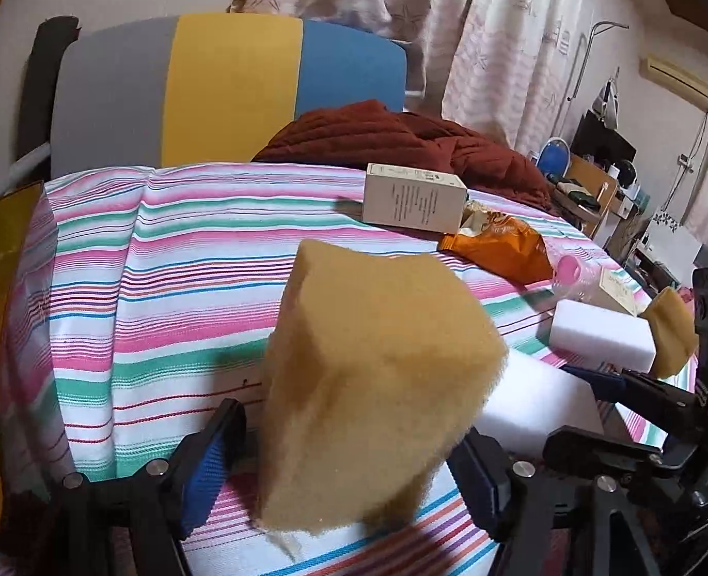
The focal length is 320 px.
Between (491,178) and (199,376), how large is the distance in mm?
623

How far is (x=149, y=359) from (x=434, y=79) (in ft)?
4.199

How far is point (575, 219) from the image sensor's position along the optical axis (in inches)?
60.11

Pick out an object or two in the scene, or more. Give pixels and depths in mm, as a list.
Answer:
- tan sponge [373, 375]: 58 mm

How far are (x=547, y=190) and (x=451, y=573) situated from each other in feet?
2.675

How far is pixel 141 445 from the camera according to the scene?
3.53 inches

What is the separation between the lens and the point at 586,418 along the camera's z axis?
0.408 ft

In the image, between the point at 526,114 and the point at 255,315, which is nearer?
the point at 255,315

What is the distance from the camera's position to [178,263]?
0.182 meters

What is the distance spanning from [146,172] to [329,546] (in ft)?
1.273

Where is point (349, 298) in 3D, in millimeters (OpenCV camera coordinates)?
(-1, 3, 78)

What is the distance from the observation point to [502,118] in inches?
43.85

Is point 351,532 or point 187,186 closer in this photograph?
point 351,532

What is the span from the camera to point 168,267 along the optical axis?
0.578 feet

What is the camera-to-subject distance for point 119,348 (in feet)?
0.393

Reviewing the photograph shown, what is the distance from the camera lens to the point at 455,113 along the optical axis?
109.8cm

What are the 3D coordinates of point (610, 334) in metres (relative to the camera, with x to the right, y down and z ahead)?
(0.198, 0.030, 0.184)

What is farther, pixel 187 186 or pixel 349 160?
pixel 349 160
